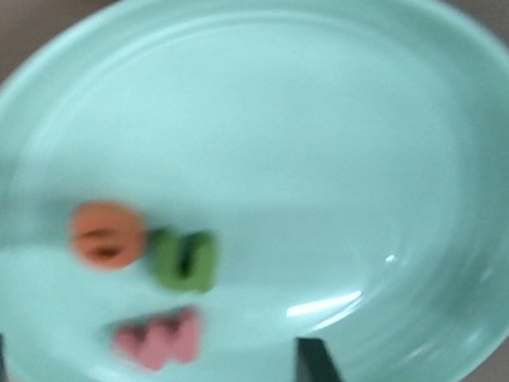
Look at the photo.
Q: I'm trying to aim at the round blue plate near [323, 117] — tell me the sideways and up/down shift. Answer in centimetres. Return JSON. Use signs: + is left and up.
A: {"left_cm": -5.4, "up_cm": 6.7}
Q: Compute the distance along the gripper's forward axis from the finger tips to the round blue plate. Answer in centimetres. Return JSON.
A: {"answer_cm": 3.2}
